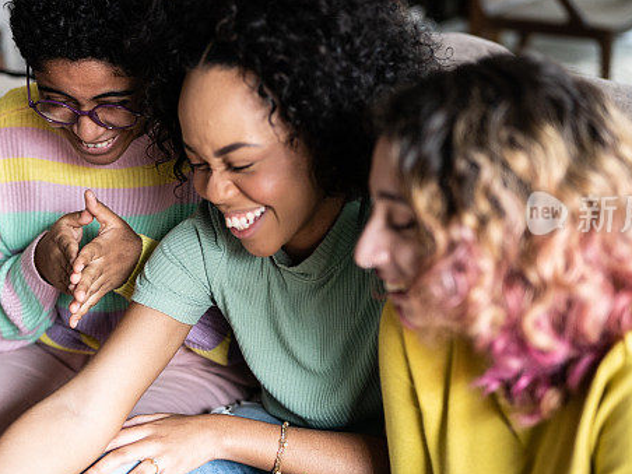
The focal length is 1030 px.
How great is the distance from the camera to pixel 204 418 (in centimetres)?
135

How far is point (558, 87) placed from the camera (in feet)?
3.01

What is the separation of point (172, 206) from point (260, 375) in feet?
1.08

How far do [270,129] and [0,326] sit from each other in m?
0.68

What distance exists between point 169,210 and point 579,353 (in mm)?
795

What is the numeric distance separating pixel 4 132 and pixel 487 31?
280cm

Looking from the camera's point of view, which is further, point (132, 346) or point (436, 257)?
point (132, 346)

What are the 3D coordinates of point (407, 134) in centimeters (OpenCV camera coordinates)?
(8, -9, 92)

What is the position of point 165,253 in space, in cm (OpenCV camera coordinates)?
(-20, 2, 136)

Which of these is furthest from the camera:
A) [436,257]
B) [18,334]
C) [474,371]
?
[18,334]

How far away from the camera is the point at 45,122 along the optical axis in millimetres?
1598

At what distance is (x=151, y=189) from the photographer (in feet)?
5.17

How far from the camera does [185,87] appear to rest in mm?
1184

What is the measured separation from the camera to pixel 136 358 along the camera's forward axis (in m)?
1.31

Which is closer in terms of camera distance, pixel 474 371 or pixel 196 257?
pixel 474 371

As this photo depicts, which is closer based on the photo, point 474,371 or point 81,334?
point 474,371

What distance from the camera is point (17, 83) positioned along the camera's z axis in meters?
1.98

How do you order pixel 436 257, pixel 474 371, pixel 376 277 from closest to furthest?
pixel 436 257, pixel 474 371, pixel 376 277

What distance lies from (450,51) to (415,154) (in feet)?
1.82

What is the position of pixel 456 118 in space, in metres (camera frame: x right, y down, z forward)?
(0.12, -0.10, 0.90)

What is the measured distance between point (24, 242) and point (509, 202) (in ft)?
3.18

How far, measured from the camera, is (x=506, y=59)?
958 millimetres

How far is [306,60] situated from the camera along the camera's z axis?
1132mm
